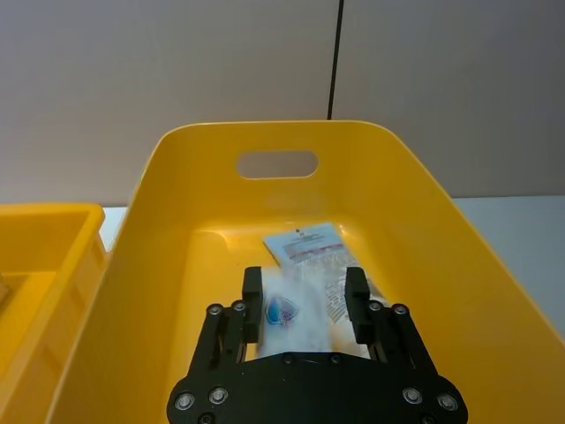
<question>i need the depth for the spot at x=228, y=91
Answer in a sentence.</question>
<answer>The camera sees the spot at x=228, y=91 at a depth of 32.9 cm.</answer>
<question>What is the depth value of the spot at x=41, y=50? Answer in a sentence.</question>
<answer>The depth of the spot at x=41, y=50 is 29.2 cm.</answer>
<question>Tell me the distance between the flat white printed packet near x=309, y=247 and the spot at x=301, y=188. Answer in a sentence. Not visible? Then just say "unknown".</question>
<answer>The spot at x=301, y=188 lies at a distance from the flat white printed packet near x=309, y=247 of about 6.3 cm.</answer>
